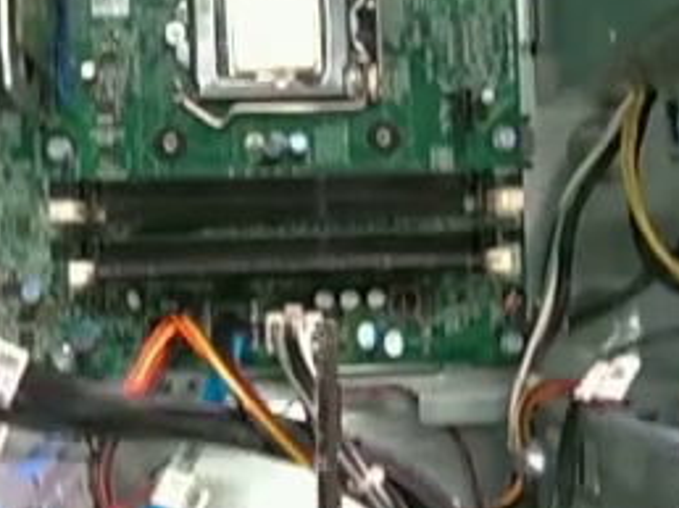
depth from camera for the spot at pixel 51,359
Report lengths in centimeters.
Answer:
Roughly 35.2 cm.
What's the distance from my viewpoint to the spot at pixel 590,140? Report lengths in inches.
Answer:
15.3 in, roughly.
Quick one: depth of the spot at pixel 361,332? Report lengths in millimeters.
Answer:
The spot at pixel 361,332 sits about 357 mm away.
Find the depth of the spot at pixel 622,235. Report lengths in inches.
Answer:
Looks like 15.3 in.
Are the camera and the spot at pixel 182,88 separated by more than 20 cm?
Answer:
yes
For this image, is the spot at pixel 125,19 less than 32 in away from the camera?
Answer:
yes
